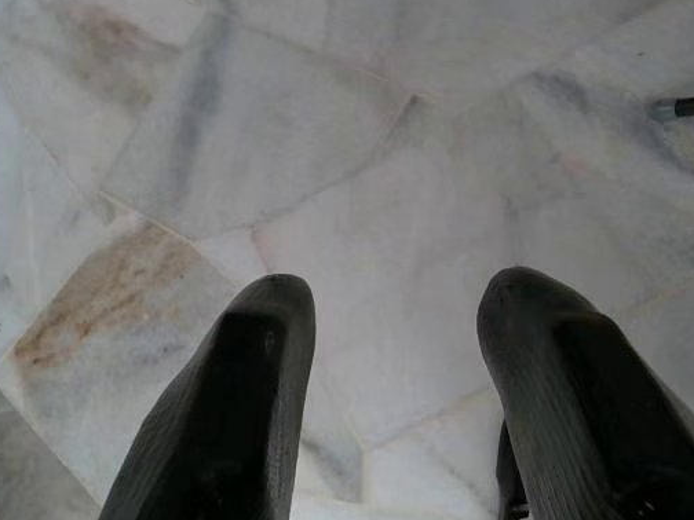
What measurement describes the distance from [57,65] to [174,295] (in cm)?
44.9

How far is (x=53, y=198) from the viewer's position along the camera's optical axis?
853mm

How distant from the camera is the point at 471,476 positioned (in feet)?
2.102

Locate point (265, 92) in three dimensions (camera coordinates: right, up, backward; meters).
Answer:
(-0.118, 0.242, -0.808)

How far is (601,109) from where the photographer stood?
710 millimetres

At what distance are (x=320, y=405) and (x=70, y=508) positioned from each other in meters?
0.370

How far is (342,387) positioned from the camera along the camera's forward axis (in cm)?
69.1

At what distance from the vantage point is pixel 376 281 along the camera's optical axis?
0.713 metres

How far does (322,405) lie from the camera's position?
691mm

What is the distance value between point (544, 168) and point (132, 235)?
22.51 inches

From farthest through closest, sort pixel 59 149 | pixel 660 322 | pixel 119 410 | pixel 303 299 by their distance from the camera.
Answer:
pixel 59 149 > pixel 119 410 > pixel 660 322 > pixel 303 299

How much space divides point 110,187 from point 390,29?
1.540 feet

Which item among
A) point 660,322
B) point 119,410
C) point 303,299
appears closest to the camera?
point 303,299

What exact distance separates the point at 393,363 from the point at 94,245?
0.467m

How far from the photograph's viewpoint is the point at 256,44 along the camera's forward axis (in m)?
0.831

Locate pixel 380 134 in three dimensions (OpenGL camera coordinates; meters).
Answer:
(0.046, 0.171, -0.757)

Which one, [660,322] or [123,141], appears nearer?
[660,322]

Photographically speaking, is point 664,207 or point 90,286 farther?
point 90,286

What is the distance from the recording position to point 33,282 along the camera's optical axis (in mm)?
830

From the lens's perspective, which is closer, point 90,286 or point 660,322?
point 660,322

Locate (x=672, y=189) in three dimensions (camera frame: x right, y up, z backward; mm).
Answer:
(398, 87, -670)

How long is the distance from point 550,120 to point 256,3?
470mm

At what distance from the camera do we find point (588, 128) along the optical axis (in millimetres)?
707
